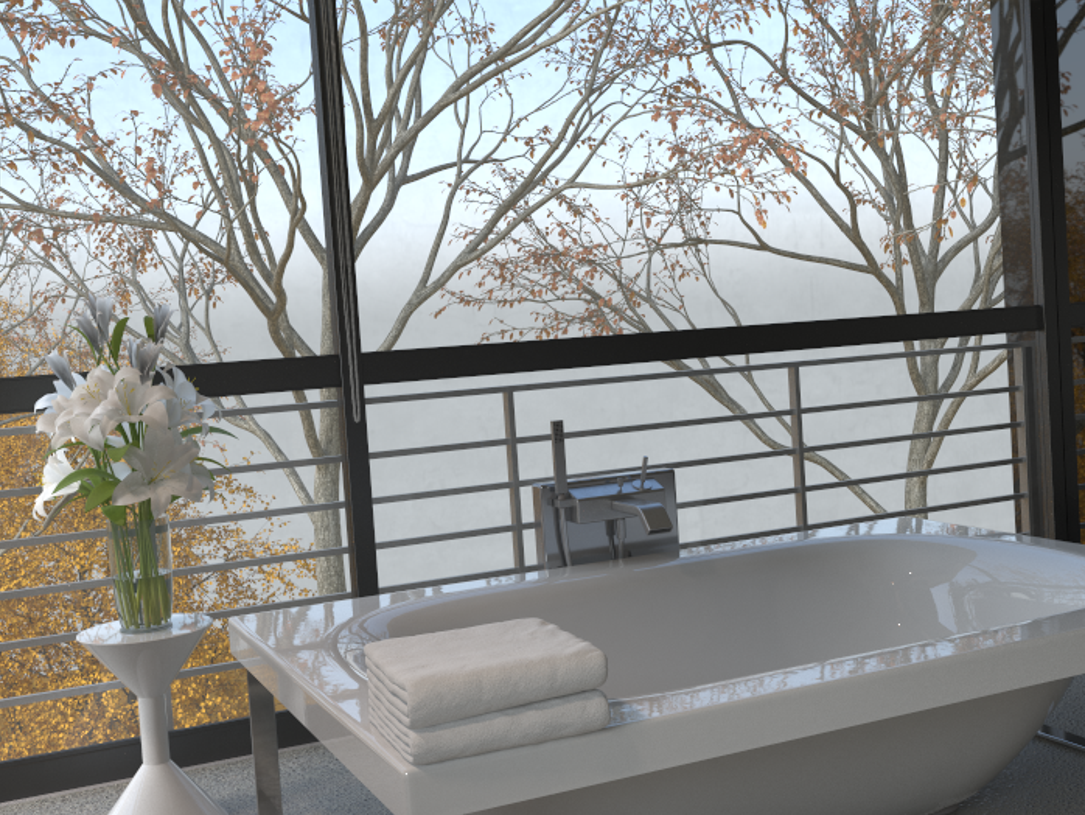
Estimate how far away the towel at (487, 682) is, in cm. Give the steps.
Endpoints: (366, 707), (607, 670)
Actual size ≈ 38.6 cm
Size in the image = √((607 − 366)² + (707 − 670)²) = 244 px
Focal length ≈ 1380 px
Distance = focal length × actual size ÷ size in the image = 1380 × 38.6 ÷ 244 = 218.3 cm
